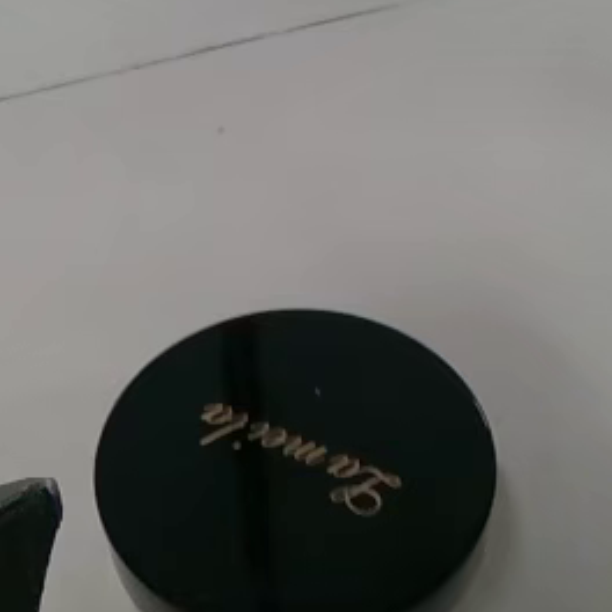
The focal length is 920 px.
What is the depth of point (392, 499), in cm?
11.3
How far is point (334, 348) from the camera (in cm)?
12.8
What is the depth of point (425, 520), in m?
0.110
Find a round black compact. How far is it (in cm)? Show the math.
Location: (295, 464)
Endpoints: (100, 441), (471, 565)
Size in pixels = sqrt((471 - 100)^2 + (565 - 441)^2) = 391 px
Real size: about 4.9 cm
Depth = focal length * real size / size in pixels = 920 * 4.9 / 391 = 11.5 cm
